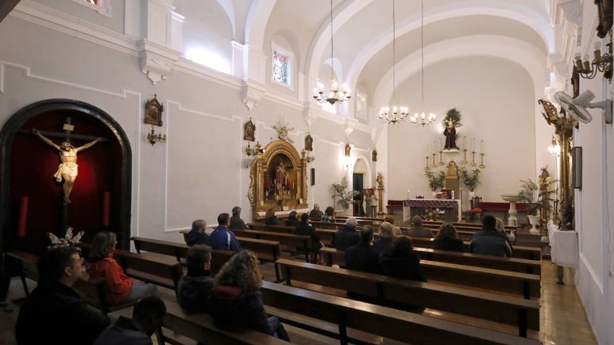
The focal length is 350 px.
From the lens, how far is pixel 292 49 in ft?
37.5

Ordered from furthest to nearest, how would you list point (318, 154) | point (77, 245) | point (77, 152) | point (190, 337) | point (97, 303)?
point (318, 154)
point (77, 152)
point (77, 245)
point (97, 303)
point (190, 337)

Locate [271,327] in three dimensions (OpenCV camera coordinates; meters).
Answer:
(-0.22, 0.96, 2.17)

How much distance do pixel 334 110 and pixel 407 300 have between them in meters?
10.8

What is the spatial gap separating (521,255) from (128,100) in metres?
7.20

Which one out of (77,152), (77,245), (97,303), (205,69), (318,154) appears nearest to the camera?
(97,303)

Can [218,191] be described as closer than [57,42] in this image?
No

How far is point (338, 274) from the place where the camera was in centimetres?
339

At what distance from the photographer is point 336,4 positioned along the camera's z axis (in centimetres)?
1073

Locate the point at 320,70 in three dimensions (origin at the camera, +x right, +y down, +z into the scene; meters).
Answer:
(0.50, -3.75, 12.81)

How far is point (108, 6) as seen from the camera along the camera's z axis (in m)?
6.48

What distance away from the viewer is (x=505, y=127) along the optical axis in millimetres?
13856

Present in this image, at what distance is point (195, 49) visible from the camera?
836 cm

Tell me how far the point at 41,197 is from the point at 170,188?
222 centimetres

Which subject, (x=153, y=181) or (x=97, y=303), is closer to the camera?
(x=97, y=303)

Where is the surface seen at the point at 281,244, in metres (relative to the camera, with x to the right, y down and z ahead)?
(-0.44, 1.26, 6.08)

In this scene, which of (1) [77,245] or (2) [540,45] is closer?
(1) [77,245]

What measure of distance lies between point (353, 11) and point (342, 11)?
1.20ft

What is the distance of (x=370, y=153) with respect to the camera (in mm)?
15569

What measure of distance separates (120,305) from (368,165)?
1286 cm

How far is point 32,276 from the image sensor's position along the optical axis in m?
4.01

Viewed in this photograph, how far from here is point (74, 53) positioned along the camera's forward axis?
6.02 m

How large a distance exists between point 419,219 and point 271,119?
5.82m
